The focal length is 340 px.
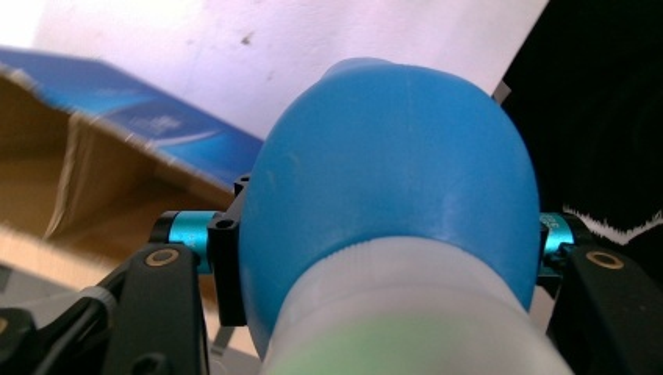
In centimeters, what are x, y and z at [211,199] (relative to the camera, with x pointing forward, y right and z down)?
(39.4, -13.9, 1.4)

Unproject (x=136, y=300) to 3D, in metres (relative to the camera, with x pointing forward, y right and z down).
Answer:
(0.068, -0.039, 0.023)

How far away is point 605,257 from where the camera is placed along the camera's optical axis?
8.4 centimetres

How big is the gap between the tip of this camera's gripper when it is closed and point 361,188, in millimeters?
38

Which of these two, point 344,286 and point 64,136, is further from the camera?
point 64,136

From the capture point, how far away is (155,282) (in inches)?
2.90

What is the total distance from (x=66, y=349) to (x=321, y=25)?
0.342m

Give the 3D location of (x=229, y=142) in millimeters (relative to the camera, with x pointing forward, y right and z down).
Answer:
(305, -92, -40)

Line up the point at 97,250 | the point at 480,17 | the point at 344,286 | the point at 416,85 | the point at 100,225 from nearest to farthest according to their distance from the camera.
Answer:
the point at 344,286 → the point at 416,85 → the point at 97,250 → the point at 100,225 → the point at 480,17

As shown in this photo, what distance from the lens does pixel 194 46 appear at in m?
0.348

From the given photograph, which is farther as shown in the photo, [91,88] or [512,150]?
[91,88]

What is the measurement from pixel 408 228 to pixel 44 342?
7.6 cm

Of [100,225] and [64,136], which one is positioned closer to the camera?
[100,225]

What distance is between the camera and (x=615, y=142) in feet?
1.292

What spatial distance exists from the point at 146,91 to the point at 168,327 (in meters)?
0.328

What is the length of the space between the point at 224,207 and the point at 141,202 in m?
0.090

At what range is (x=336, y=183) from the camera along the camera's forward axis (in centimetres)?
7.7

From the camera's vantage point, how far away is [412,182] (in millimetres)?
76

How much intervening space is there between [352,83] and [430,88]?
0.77 inches

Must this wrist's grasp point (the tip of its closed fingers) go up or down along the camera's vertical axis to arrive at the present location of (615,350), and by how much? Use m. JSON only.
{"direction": "down", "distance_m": 0.021}

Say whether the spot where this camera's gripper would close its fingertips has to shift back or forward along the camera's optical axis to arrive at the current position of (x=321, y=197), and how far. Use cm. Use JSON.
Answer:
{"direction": "back", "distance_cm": 3.6}

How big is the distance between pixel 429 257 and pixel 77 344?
0.239 ft

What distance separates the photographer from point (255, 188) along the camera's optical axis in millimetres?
88

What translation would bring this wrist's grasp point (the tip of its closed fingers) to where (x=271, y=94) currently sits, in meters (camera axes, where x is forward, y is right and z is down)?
(0.249, -0.074, -0.107)

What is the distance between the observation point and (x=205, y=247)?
0.097m

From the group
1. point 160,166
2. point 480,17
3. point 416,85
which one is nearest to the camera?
point 416,85

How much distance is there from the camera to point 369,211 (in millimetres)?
74
